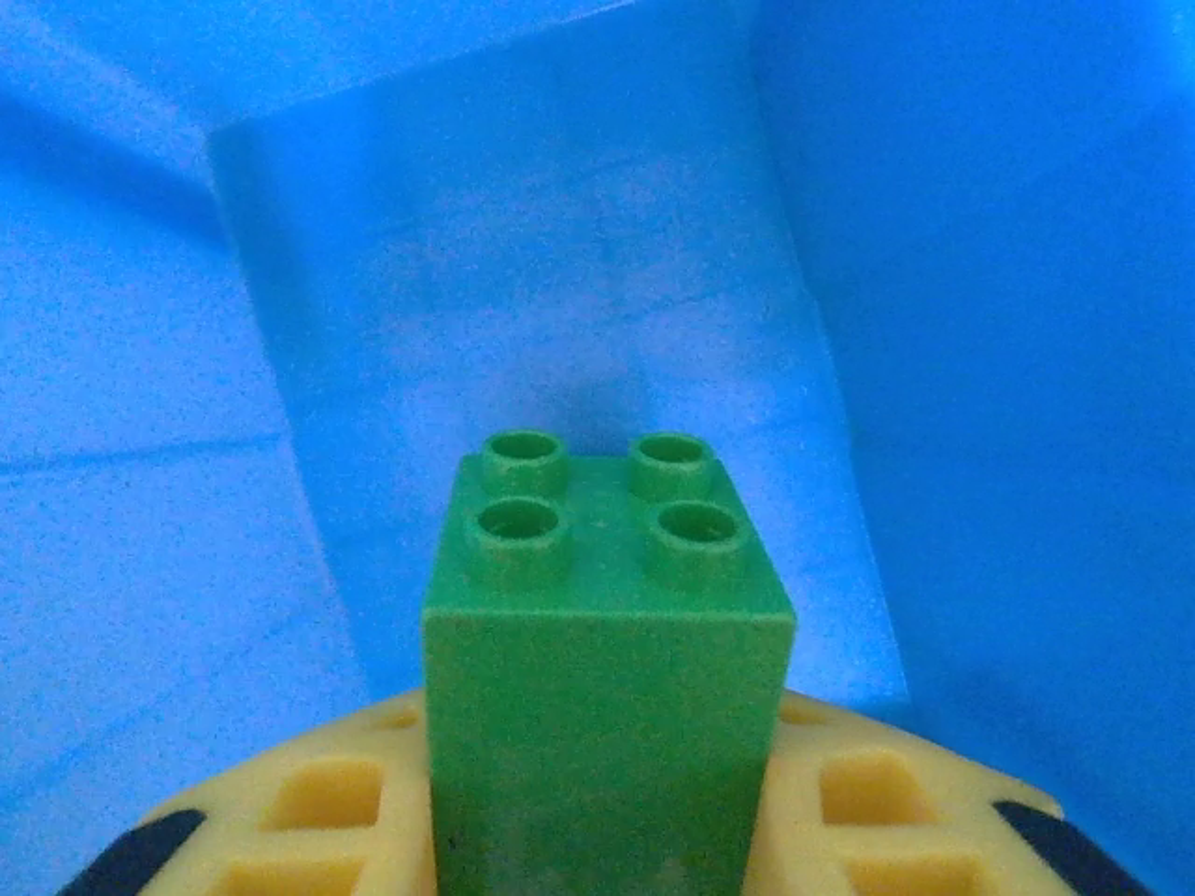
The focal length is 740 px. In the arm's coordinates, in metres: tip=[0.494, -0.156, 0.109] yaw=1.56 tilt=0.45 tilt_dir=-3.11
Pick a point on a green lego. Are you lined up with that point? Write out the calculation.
Green lego: pixel (602, 628)
Where the gripper would land: (593, 727)
Gap right in the image ≈ 0.002 m
Gap up in the image ≈ 0.021 m
Image right, in the arm's axes = (cos(yaw), sin(yaw)) = (cos(1.56), sin(1.56)) = (0.011, 1.000)
Image up, in the arm's axes = (-sin(yaw), cos(yaw)) = (-1.000, 0.011)
Move = gap right × image right + gap up × image up = 0.002 × (0.011, 1.000) + 0.021 × (-1.000, 0.011) = (-0.021, 0.002) m
Target = tip + move = (0.494, -0.156) + (-0.021, 0.002) = (0.473, -0.154) m
Length of the move = √((-0.021)² + 0.002²) = 0.021 m
Lined up (within 0.02 m)? 0.021 ≥ 0.02, so no
